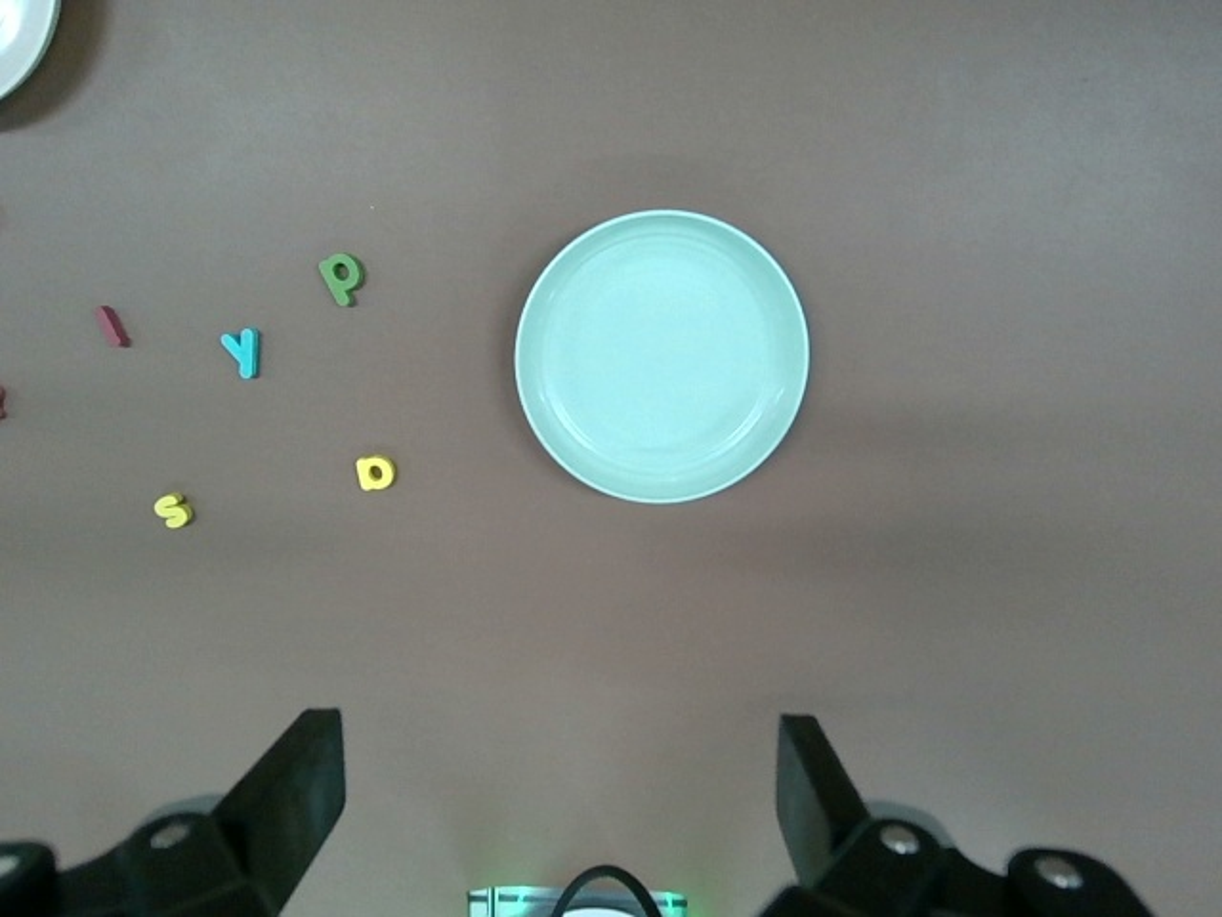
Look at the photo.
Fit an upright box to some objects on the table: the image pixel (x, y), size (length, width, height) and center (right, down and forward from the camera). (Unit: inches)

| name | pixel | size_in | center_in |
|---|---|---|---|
| turquoise plate | [663, 356] | [7.6, 7.6, 0.9] | [1.4, -2.6, 20.2] |

